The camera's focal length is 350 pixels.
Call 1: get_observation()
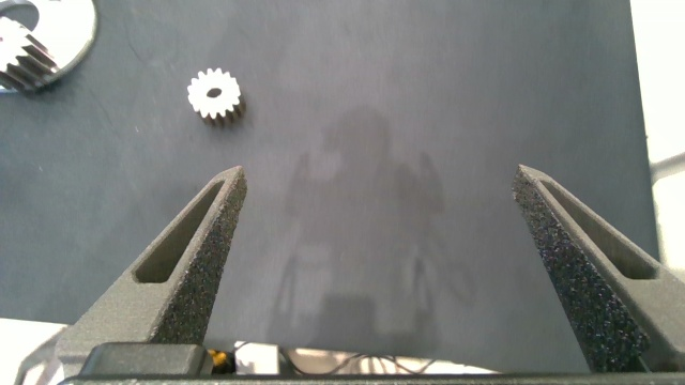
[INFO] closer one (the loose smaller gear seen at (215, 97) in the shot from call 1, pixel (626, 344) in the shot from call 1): pixel (626, 344) in the shot from call 1
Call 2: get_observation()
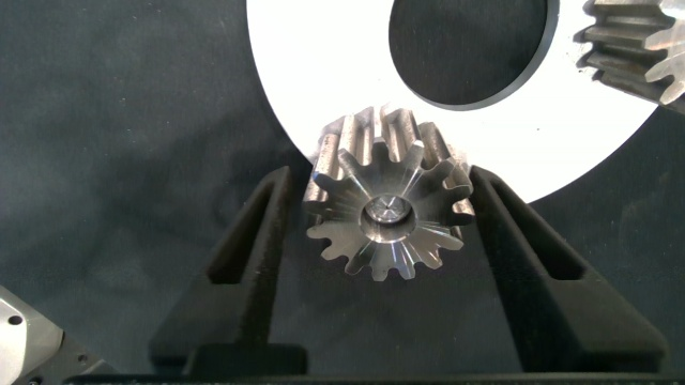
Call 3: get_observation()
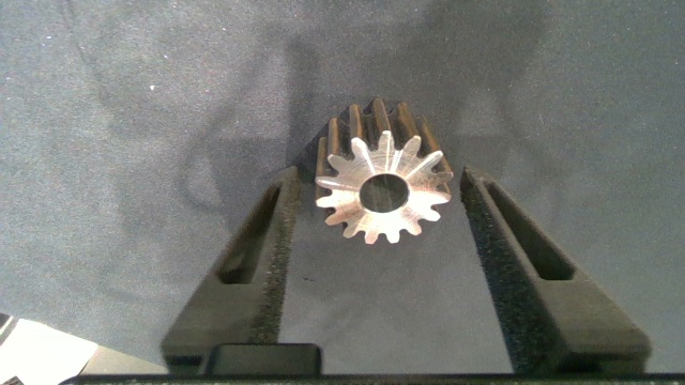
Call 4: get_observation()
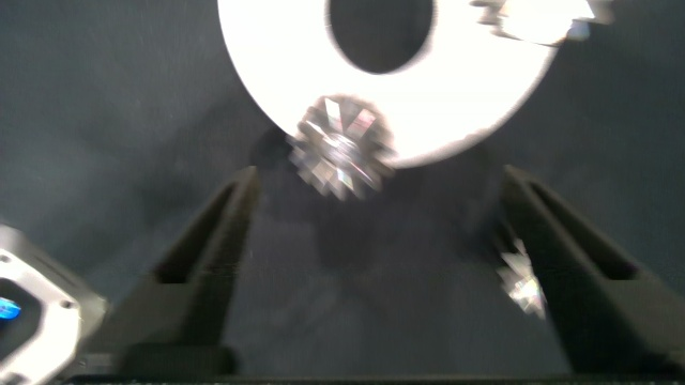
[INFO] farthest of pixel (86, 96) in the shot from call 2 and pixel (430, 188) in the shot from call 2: pixel (86, 96) in the shot from call 2
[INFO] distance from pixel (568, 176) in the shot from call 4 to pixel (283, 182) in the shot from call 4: 151 mm
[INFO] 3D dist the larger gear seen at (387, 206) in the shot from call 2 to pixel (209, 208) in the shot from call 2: 84 mm
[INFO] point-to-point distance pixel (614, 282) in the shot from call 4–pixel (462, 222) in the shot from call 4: 119 mm
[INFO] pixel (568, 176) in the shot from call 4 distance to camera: 180 mm
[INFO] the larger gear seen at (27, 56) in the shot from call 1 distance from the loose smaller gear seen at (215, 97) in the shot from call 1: 149 mm
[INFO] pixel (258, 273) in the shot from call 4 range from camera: 222 mm
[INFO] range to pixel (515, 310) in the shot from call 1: 280 mm
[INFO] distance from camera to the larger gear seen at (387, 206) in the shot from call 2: 109 mm
